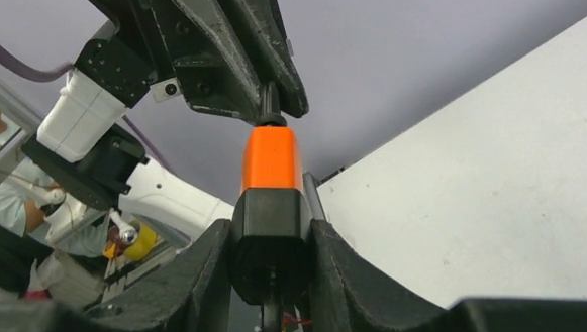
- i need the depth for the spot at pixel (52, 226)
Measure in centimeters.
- 140.3 cm.
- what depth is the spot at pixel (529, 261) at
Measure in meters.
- 0.518 m.
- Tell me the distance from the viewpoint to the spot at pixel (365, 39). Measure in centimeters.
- 74.3 cm.
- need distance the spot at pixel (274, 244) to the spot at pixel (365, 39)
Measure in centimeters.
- 68.3 cm.
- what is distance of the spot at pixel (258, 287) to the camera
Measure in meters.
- 0.119 m.
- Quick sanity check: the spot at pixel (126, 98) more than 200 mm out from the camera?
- Yes.
